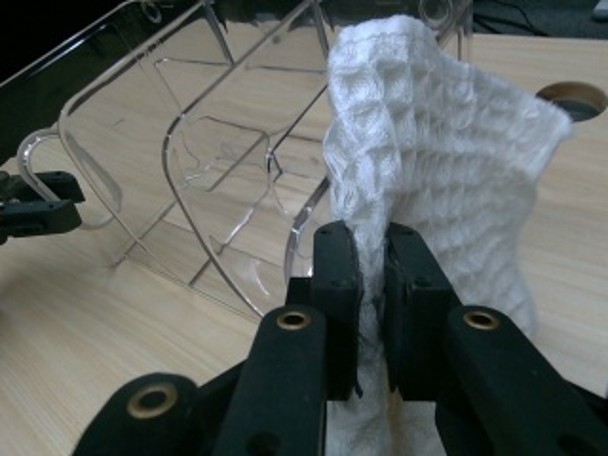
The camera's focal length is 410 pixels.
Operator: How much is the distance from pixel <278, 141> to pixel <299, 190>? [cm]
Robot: 5.8 cm
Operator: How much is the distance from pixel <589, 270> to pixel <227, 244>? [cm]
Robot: 23.7 cm
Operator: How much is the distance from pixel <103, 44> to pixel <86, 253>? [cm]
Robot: 17.2 cm
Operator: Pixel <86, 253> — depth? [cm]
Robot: It's about 36.0 cm away.
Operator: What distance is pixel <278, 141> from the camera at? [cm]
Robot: The depth is 36.0 cm.
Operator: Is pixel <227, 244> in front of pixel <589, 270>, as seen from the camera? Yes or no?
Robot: no
